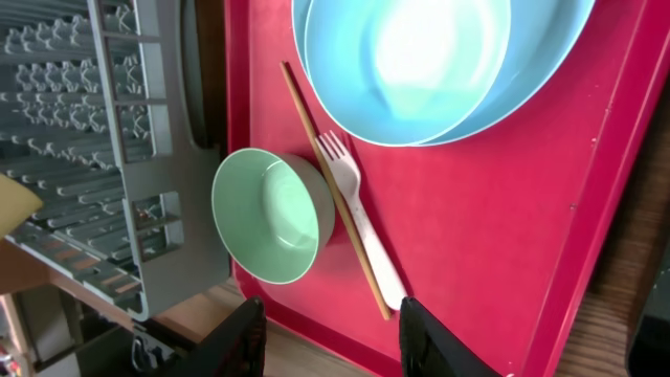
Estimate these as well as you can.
The approach depth from the fingertips to the pale blue bowl at pixel 403,59 is about eighteen centimetres.
The TCP must translate sideways to align with the pale blue bowl at pixel 403,59, by five centimetres to the right.
Looking down the gripper's axis, the fingertips are behind the thin wooden stick at pixel 340,204 by eighteen centimetres.
In the wrist camera frame, the gripper points at the pale blue bowl at pixel 403,59 by going up.
